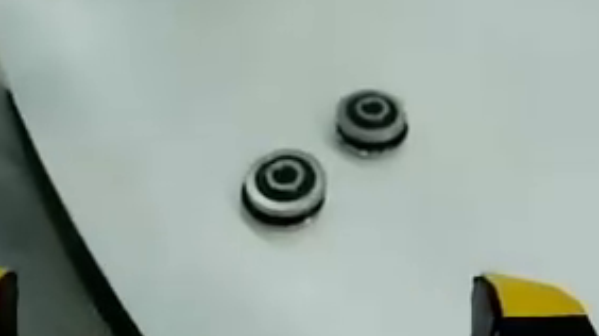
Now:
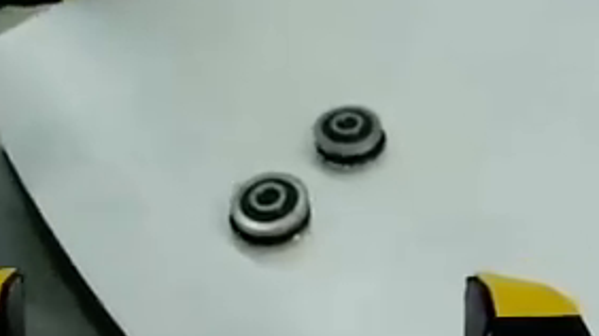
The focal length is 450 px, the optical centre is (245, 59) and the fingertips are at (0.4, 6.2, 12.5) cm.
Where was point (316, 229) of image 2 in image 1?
[329, 214]
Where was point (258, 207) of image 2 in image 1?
[273, 184]
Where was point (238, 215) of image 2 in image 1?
[252, 191]
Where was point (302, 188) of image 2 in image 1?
[320, 169]
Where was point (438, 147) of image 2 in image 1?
[458, 145]
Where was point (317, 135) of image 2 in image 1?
[340, 116]
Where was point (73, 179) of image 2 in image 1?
[79, 130]
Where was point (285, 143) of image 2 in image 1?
[306, 120]
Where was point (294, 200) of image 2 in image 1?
[310, 182]
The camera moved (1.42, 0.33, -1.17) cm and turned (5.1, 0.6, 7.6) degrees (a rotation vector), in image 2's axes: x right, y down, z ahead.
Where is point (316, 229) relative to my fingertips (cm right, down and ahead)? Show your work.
Match in image 1: (329, 214)
Lens distortion: small
With the camera's turn undone = (329, 214) rotated by (-5.1, -0.6, -7.6) degrees = (350, 247)
Parallax in x = 350 - 316 = 34 px
Pixels from centre = 350 - 245 = 105 px
Depth = (focal length * move right - pixels from centre * move ahead) / parallax = (450 * 1.42 - 105 * (-1.17)) / 34 = (639 - (-122.85)) / 34 = 761.85 / 34 = 22.4 cm
Right of the camera: about 3.8 cm
Down from the camera: about 9.0 cm
Offset = (right, down, depth) - fingertips = (3.8, 9.0, 22.4) - (0.4, 6.2, 12.5) = (3.4, 2.8, 9.9) cm
Between the fingers? no
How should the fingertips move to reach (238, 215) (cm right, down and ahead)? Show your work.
Match in image 1: (252, 191)
Lens distortion: small
With the camera's turn undone = (252, 191) rotated by (-5.1, -0.6, -7.6) degrees = (268, 234)
Parallax in x = 268 - 238 = 30 px
Pixels from centre = 268 - 245 = 23 px
Depth = (focal length * move right - pixels from centre * move ahead) / parallax = (450 * 1.42 - 23 * (-1.17)) / 30 = (639 - (-26.91)) / 30 = 665.91 / 30 = 22.2 cm
Right of the camera: about -0.3 cm
Down from the camera: about 8.0 cm
Offset = (right, down, depth) - fingertips = (-0.3, 8.0, 22.2) - (0.4, 6.2, 12.5) = (-0.7, 1.8, 9.7) cm
Between the fingers? no
